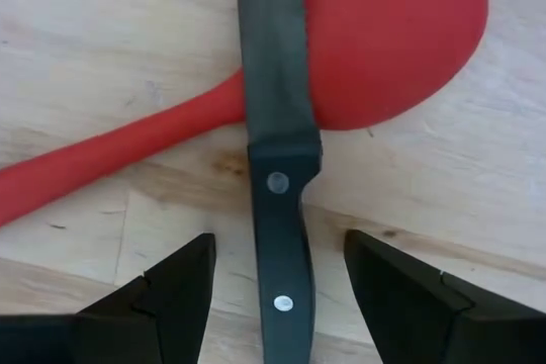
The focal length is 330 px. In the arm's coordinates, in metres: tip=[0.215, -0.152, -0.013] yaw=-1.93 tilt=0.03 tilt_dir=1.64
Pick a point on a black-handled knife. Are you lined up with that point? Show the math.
Black-handled knife: pixel (276, 173)
Going straight down, the gripper lands at: (276, 242)
Offset right in the image ≈ -0.003 m
Offset up in the image ≈ 0.030 m
Image right, in the arm's axes = (cos(yaw), sin(yaw)) = (cos(-1.93), sin(-1.93)) = (-0.352, -0.936)
Image up, in the arm's axes = (-sin(yaw), cos(yaw)) = (0.936, -0.352)
Move = offset right × image right + offset up × image up = -0.003 × (-0.352, -0.936) + 0.030 × (0.936, -0.352) = (0.029, -0.008) m
Target = tip + move = (0.215, -0.152) + (0.029, -0.008) = (0.244, -0.160) m
Distance to move = √(0.029² + (-0.008)²) = 0.030 m
Lined up (within 0.02 m)? 0.030 ≥ 0.02, so no
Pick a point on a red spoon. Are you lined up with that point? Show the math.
Red spoon: pixel (222, 91)
Going straight down, the gripper lands at: (276, 242)
Offset right in the image ≈ -0.016 m
Offset up in the image ≈ 0.049 m
Image right, in the arm's axes = (cos(yaw), sin(yaw)) = (cos(-1.93), sin(-1.93)) = (-0.352, -0.936)
Image up, in the arm's axes = (-sin(yaw), cos(yaw)) = (0.936, -0.352)
Move = offset right × image right + offset up × image up = -0.016 × (-0.352, -0.936) + 0.049 × (0.936, -0.352) = (0.051, -0.002) m
Target = tip + move = (0.215, -0.152) + (0.051, -0.002) = (0.266, -0.154) m
Distance to move = √(0.051² + (-0.002)²) = 0.051 m
Lined up (within 0.02 m)? 0.051 ≥ 0.02, so no
